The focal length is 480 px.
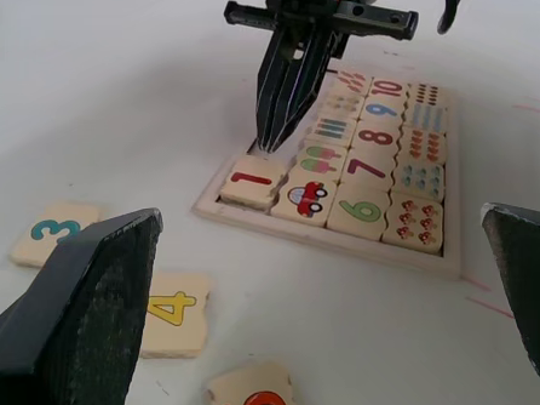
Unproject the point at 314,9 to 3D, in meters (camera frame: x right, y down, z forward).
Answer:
(0.023, -0.101, 0.242)

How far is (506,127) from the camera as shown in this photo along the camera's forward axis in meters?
0.325

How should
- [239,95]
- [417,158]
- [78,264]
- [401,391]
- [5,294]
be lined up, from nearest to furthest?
1. [78,264]
2. [401,391]
3. [5,294]
4. [417,158]
5. [239,95]

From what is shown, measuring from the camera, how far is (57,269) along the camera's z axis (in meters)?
0.069

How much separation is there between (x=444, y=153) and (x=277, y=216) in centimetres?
12.1

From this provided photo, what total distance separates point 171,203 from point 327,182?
3.29 inches

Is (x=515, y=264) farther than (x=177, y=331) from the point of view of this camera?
No

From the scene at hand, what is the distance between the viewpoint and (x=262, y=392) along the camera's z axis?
0.164 m

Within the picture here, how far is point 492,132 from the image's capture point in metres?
0.318

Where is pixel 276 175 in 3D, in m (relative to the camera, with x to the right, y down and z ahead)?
(0.004, -0.015, 0.261)

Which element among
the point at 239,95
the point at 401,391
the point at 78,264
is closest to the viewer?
the point at 78,264

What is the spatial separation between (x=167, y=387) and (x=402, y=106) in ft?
0.801

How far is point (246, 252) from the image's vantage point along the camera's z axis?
0.223 metres

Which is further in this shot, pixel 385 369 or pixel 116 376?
pixel 385 369

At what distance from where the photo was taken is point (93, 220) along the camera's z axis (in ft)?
0.739

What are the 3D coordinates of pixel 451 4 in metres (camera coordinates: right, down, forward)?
(0.093, -0.101, 0.234)

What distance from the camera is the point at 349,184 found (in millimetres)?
257

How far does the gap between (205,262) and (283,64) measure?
120mm

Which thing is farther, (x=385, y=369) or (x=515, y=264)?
(x=385, y=369)

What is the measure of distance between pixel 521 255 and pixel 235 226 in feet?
0.530

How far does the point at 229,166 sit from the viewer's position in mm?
268

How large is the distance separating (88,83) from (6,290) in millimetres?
188

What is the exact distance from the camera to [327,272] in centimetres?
21.6
